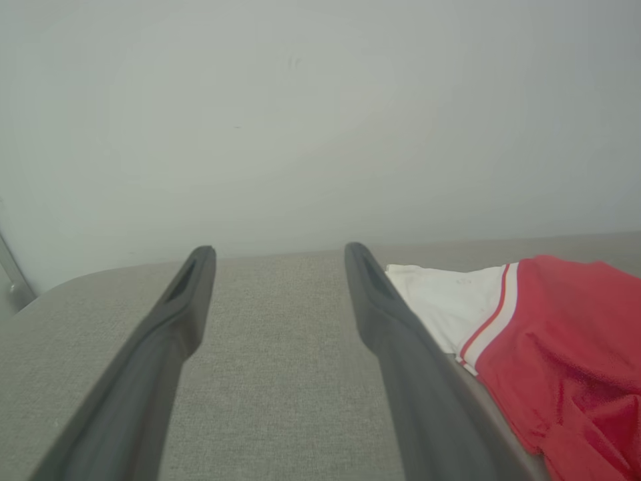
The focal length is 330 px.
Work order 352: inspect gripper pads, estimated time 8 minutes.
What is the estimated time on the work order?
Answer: The estimated time is 8 minutes.
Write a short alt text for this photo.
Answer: A red and white piece of clothing or cloth lies on a grey surface, seen between two gripper fingers.
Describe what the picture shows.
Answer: Two dark grey gripper fingers reach over a grey surface in front of a pale wall, with a crumpled red and white cloth item lying on the right.
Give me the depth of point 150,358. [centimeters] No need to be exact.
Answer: 7
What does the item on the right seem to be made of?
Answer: It seems to be made of soft fabric.
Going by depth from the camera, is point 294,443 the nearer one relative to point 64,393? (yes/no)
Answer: yes
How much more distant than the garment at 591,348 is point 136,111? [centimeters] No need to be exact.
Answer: 30
